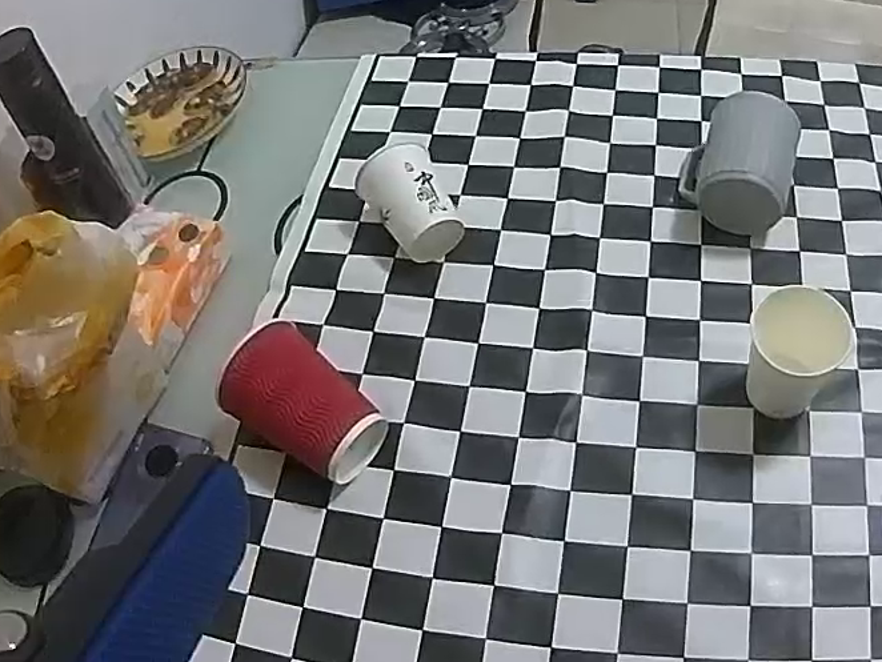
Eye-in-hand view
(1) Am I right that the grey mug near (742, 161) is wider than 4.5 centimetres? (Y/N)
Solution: Y
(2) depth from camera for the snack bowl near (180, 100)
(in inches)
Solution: 33.1 inches.
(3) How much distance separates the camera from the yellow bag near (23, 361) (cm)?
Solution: Approximately 39.8 centimetres.
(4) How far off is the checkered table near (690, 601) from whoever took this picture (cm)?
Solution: That's 50.9 centimetres.
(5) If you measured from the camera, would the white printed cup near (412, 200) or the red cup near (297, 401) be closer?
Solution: It's the red cup.
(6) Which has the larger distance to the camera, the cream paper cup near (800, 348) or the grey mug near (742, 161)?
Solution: The grey mug is farther.
